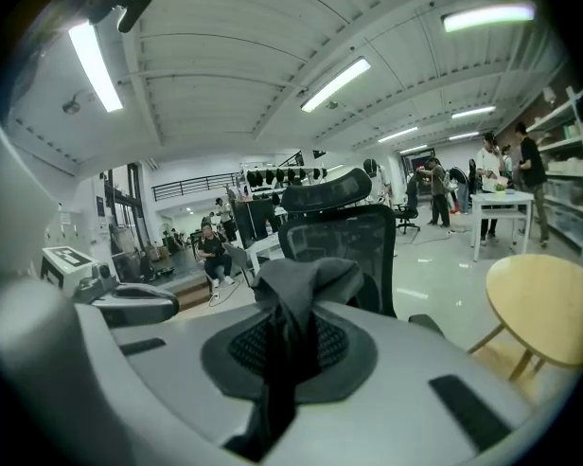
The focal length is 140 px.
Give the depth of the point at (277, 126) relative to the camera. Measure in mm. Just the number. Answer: 2657
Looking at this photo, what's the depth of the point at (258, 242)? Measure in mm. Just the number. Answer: 1573
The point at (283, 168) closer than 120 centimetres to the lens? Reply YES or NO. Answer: NO.
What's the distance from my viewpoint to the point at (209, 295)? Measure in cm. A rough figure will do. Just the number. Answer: 201
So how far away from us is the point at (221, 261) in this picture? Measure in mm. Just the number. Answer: 2446
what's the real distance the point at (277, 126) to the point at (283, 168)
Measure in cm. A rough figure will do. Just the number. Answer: 111
